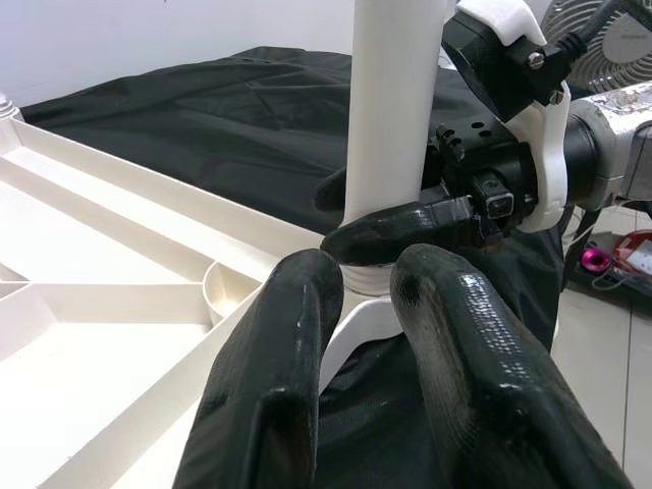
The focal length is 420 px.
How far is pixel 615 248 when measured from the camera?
1167mm

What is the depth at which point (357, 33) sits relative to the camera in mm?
171

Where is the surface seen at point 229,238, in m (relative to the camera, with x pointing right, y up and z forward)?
(-0.066, 0.004, 0.274)

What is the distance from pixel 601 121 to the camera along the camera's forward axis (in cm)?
19.8

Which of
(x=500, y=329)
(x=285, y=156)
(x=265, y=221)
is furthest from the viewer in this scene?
(x=285, y=156)

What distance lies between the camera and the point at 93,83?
0.588m

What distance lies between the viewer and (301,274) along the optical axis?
0.268 feet

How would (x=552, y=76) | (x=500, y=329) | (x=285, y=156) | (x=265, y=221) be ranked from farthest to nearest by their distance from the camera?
1. (x=285, y=156)
2. (x=265, y=221)
3. (x=552, y=76)
4. (x=500, y=329)

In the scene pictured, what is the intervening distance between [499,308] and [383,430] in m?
0.161

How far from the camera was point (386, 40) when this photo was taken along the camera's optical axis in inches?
6.43

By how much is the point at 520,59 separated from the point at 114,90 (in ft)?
1.996

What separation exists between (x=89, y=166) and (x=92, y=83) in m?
0.318

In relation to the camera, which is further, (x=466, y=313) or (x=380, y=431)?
(x=380, y=431)

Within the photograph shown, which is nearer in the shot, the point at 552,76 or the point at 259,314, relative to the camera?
the point at 259,314

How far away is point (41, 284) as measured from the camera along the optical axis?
9.18 inches

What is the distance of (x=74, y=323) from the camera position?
0.245 m

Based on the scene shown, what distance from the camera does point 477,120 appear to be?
207mm

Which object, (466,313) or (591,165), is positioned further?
(591,165)

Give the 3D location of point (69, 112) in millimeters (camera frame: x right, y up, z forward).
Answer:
(-349, 177, 552)

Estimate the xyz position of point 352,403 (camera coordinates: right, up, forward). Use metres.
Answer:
(0.012, -0.083, 0.217)

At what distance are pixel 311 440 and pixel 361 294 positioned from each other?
0.507 feet

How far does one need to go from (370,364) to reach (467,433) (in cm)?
17.8
